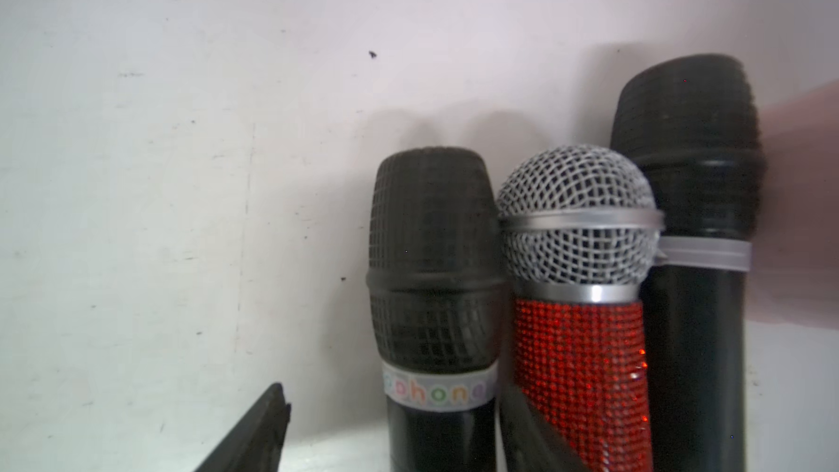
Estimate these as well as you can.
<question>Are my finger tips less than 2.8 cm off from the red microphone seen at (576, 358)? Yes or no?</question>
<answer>No.</answer>
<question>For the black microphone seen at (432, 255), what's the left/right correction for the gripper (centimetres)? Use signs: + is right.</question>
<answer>1.1</answer>
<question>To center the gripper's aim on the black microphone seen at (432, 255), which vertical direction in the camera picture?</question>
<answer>up</answer>
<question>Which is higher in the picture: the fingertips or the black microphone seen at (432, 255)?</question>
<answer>The black microphone seen at (432, 255).</answer>
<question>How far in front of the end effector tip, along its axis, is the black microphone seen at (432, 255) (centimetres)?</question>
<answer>1.6</answer>
